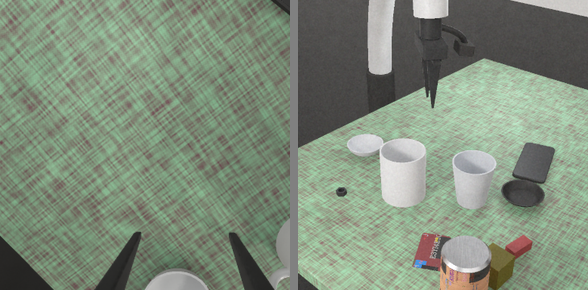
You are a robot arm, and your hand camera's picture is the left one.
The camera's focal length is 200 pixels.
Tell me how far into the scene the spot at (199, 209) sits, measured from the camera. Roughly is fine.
24cm
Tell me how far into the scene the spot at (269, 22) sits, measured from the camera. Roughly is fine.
19cm
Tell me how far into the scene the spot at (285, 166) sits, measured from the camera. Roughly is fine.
21cm
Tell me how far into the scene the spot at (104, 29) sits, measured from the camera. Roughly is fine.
23cm
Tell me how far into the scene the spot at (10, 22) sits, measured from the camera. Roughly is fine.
25cm
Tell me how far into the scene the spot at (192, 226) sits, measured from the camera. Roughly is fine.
24cm
